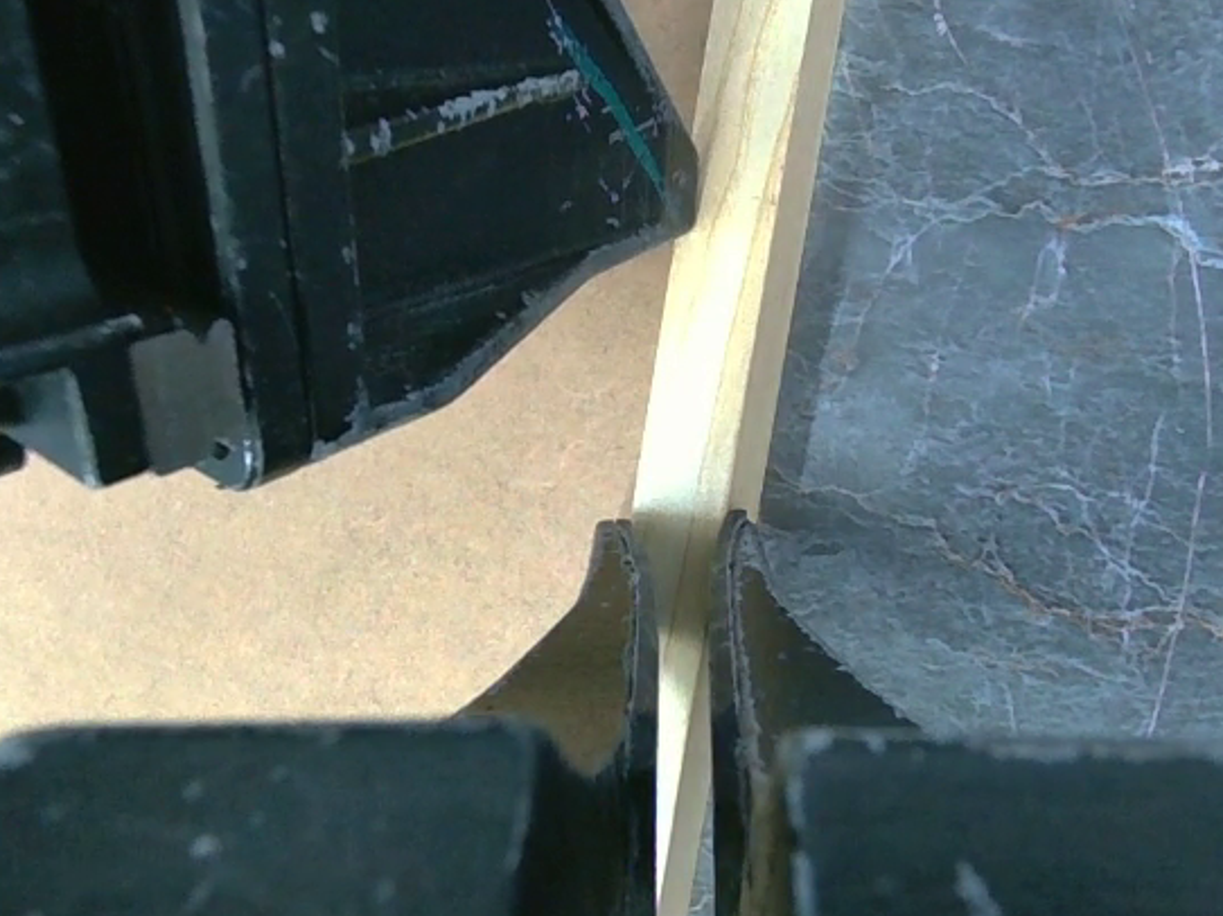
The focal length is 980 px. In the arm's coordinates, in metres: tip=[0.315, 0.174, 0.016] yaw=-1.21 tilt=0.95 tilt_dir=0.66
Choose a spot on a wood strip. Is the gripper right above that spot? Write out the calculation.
Wood strip: at (723, 436)
Where the gripper would land: (715, 538)
Offset right in the picture ≈ 0.006 m
Offset up in the picture ≈ 0.017 m
Picture right, in the arm's axes = (cos(yaw), sin(yaw)) = (cos(-1.21), sin(-1.21)) = (0.353, -0.936)
Picture up, in the arm's axes = (-sin(yaw), cos(yaw)) = (0.936, 0.353)
Move = offset right × picture right + offset up × picture up = 0.006 × (0.353, -0.936) + 0.017 × (0.936, 0.353) = (0.018, 0.000) m
Target = tip + move = (0.315, 0.174) + (0.018, 0.000) = (0.333, 0.174) m
Length of the move = √(0.018² + 0.000²) = 0.018 m
Lined up (within 0.02 m)? 0.018 < 0.02, so yes
